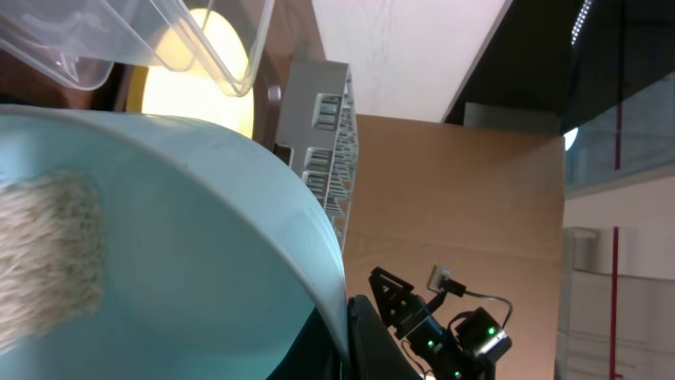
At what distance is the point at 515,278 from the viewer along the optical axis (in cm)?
105.5

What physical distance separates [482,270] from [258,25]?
1.066 m

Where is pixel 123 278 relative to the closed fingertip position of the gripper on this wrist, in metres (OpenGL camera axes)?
(-0.078, 0.002, -0.029)

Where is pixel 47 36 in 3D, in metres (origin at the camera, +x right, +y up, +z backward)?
(-0.147, 0.078, -0.171)

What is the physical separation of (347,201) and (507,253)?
0.533 metres

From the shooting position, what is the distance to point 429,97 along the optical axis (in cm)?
102.4

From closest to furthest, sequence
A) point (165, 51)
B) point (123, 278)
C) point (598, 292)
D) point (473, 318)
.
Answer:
point (123, 278), point (165, 51), point (473, 318), point (598, 292)

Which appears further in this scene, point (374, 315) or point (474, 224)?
point (474, 224)

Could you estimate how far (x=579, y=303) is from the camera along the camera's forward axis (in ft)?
7.612

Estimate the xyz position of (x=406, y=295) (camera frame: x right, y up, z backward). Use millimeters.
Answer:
(100, -158, -517)

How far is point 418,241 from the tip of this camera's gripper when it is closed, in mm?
1054

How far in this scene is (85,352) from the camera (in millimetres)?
116

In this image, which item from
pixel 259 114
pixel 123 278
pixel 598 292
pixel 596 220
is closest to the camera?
pixel 123 278

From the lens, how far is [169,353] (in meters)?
0.131

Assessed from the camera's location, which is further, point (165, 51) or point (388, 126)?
point (388, 126)

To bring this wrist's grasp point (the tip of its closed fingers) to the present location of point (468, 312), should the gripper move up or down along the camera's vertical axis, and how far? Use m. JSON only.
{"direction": "down", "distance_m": 0.164}

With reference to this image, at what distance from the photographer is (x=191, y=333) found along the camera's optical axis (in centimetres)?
13.4

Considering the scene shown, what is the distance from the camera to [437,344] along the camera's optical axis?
53.1 cm

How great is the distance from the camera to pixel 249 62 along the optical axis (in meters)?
0.183

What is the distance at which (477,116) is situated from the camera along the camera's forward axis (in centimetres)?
112.3

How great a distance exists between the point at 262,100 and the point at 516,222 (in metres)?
0.926

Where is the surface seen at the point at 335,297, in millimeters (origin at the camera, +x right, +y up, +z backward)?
(-1, -23, -73)

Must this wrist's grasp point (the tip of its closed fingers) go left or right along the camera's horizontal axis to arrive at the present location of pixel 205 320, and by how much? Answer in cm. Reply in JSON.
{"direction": "left", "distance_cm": 5.2}

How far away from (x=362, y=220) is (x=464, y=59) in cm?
57.2

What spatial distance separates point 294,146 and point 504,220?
814 mm

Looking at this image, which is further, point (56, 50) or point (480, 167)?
point (480, 167)

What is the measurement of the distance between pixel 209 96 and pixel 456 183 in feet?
3.087
